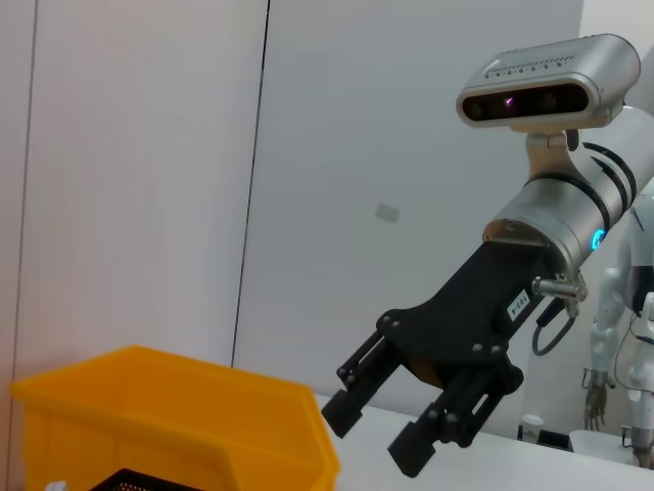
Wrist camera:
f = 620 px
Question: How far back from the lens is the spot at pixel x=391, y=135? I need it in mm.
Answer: About 813 millimetres

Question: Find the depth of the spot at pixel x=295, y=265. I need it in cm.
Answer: About 86.0 centimetres

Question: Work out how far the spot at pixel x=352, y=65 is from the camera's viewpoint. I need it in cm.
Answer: About 82.1 centimetres

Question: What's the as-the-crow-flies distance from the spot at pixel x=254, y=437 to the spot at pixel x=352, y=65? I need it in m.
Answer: About 0.504 metres

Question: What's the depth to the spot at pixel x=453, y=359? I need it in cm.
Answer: About 32.9 centimetres

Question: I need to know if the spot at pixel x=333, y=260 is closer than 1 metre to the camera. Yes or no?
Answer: Yes

